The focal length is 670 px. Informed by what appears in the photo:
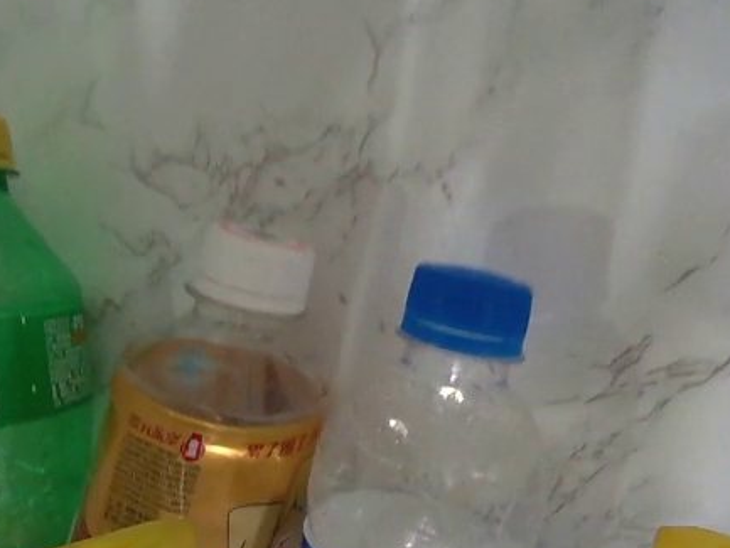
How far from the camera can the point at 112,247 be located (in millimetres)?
237

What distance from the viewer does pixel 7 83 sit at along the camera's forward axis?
250 millimetres

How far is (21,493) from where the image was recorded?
0.202 meters

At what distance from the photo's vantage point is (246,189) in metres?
0.214

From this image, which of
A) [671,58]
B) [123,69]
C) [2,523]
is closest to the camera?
[671,58]

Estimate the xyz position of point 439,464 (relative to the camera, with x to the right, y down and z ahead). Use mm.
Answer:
(17, 44, 149)

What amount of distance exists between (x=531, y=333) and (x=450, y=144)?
5.8 cm

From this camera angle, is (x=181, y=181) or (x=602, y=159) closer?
(x=602, y=159)

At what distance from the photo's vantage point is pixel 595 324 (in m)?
0.175

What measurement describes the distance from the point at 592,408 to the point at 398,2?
12.6 cm

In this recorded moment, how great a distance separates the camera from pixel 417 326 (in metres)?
0.156

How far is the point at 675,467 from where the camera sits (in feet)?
0.555

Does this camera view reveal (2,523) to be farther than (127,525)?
Yes

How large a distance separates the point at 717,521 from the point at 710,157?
3.77 inches

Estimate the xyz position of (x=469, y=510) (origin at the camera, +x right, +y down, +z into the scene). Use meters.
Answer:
(0.023, 0.053, 0.145)

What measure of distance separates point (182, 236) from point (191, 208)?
1.0cm

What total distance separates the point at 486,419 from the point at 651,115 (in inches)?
3.48

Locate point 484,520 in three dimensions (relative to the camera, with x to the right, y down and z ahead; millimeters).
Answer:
(27, 55, 144)

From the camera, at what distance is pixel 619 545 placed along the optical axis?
0.176 m

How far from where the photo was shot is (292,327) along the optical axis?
0.212 m

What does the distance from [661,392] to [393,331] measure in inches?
3.05

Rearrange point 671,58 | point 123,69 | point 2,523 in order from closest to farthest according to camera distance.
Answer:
point 671,58 → point 2,523 → point 123,69
